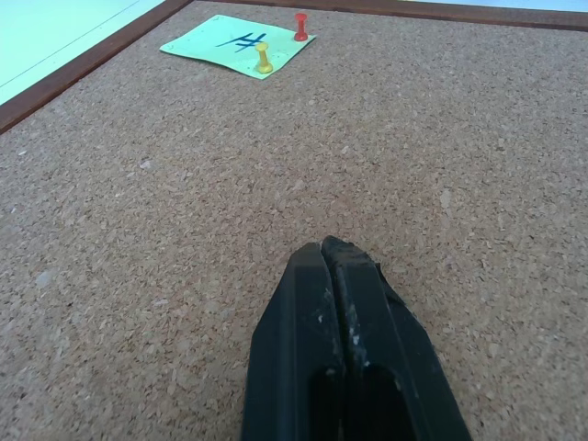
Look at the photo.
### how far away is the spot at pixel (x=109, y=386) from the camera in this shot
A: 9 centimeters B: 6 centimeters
A

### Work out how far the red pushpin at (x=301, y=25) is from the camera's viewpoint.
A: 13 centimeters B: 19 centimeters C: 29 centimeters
B

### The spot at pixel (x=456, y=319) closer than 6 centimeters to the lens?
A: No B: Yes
A

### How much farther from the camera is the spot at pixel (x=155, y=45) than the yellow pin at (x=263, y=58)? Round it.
3 centimeters

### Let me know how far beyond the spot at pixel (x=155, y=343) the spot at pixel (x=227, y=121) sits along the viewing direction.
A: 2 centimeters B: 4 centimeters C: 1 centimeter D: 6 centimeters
D

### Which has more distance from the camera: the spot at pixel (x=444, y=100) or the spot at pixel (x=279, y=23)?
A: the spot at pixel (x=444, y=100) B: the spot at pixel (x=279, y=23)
B

